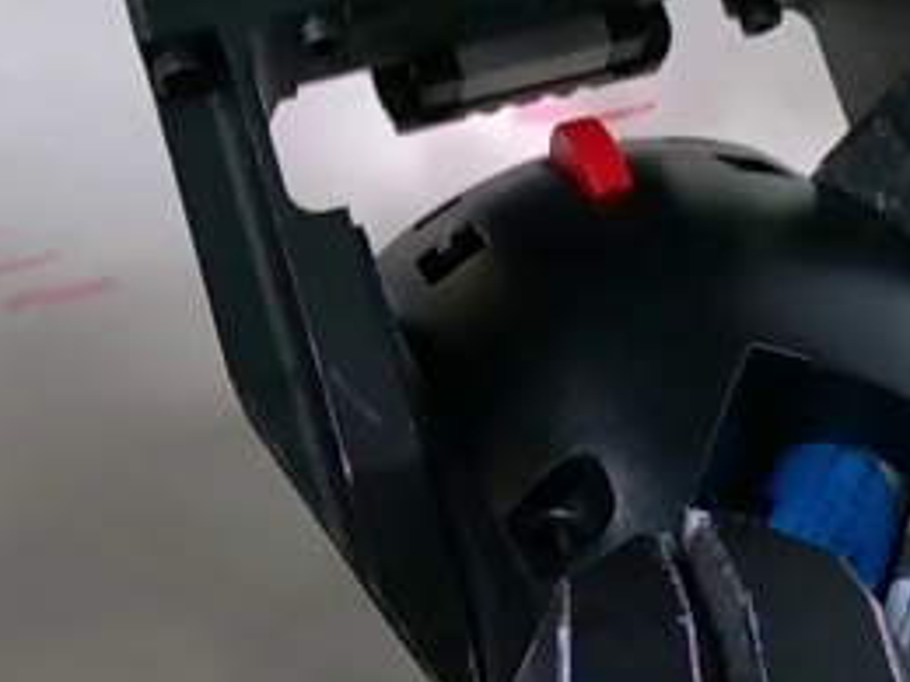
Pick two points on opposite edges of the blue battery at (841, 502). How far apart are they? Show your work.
Actual span ≈ 1.3 cm
Edges: (781, 463), (898, 540)
Span in the image = sqrt((898 - 781)^2 + (540 - 463)^2) = 140 px
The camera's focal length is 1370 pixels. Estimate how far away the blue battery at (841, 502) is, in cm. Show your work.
Distance from the camera = focal length * actual span / span in the image = 1370 * 1.3 / 140 = 12.7 cm
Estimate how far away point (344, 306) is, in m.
0.132
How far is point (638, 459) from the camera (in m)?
0.125
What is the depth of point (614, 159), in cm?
14.8
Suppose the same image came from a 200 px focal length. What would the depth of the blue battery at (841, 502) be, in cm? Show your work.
Distance from the camera = focal length * actual span / span in the image = 200 * 1.3 / 140 = 1.9 cm
